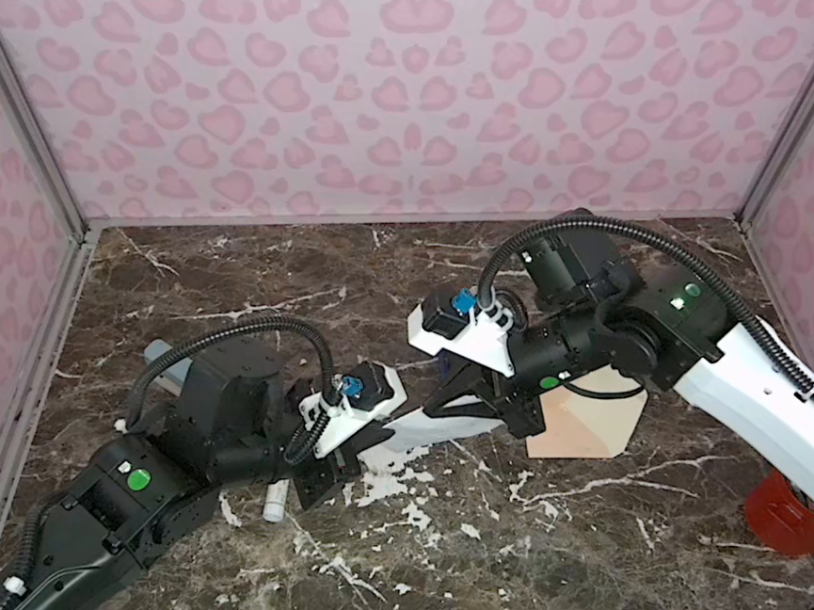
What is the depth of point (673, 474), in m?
0.932
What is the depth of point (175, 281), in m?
1.154
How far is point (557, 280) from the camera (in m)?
0.560
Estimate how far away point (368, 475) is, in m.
0.933
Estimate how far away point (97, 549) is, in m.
0.462
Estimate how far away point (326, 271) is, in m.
1.164
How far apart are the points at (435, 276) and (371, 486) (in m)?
0.371
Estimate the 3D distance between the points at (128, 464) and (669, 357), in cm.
38.7
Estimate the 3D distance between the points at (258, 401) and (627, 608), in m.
0.565
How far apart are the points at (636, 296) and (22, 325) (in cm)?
97.3
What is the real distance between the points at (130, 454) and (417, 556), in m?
0.475
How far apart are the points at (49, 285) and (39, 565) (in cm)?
84.2
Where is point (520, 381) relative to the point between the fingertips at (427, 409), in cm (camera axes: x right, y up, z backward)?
7.3, 3.7, 7.2
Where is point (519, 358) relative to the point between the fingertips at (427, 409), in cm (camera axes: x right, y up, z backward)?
7.2, 5.7, 7.3
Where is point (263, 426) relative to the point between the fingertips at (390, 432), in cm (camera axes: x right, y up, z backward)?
-10.7, 2.7, 10.3
